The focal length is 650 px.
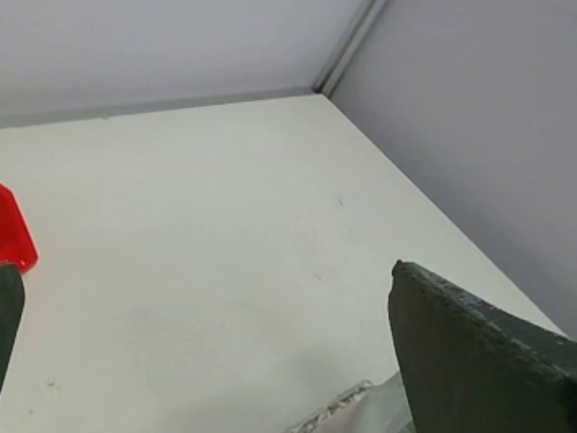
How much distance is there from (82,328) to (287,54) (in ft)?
1.846

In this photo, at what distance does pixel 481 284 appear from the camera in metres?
0.842

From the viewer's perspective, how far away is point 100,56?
707mm

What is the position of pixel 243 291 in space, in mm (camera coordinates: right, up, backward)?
(-46, -74, -642)

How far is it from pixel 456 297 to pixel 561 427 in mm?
41

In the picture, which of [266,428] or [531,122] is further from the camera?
[531,122]

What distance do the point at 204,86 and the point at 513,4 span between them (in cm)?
41.2

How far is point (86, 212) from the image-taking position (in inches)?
24.25

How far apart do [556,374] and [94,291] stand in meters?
0.514

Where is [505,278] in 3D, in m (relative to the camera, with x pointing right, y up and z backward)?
(0.277, -0.079, -0.879)

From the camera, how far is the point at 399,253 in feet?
2.648

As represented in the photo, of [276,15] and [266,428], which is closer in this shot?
[266,428]

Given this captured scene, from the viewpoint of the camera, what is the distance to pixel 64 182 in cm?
63.1

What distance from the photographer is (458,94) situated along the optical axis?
929mm

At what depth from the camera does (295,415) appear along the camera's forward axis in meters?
0.567

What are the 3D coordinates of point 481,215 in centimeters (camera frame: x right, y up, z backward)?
(26.6, 0.2, -94.3)

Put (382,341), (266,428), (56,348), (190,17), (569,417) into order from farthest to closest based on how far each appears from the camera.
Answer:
(190,17) > (382,341) > (266,428) > (56,348) > (569,417)

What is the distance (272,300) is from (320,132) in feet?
1.164

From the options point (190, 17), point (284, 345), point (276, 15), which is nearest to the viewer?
point (284, 345)

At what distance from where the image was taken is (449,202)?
3.186ft

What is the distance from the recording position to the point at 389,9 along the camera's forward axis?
3.188ft

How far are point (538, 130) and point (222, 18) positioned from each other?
42.9cm

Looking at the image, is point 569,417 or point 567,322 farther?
point 567,322
